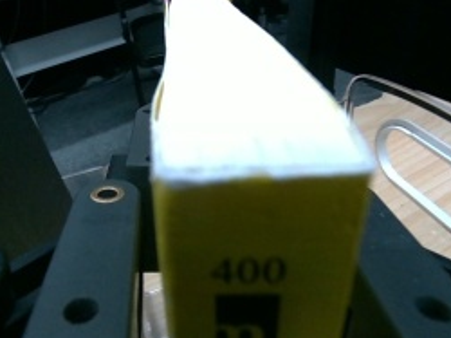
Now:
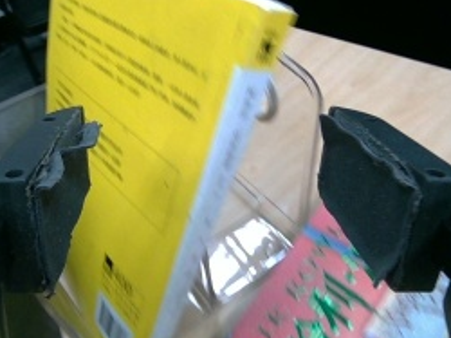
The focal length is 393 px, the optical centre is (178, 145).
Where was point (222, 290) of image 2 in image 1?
out of view
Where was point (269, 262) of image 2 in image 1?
out of view
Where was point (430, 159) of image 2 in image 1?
on the gripper
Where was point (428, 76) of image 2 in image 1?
out of view
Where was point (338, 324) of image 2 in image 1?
out of view
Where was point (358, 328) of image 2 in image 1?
out of view
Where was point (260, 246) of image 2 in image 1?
out of view
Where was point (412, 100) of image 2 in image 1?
out of view
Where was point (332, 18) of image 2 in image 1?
out of view
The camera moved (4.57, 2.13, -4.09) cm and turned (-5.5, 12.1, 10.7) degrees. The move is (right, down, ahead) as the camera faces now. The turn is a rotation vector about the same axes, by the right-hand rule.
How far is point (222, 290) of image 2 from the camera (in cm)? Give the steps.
In image 1: out of view, so can't triangulate
Depth ≈ 27.3 cm
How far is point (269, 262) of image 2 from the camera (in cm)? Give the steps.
In image 1: out of view, so can't triangulate
Depth ≈ 28.3 cm
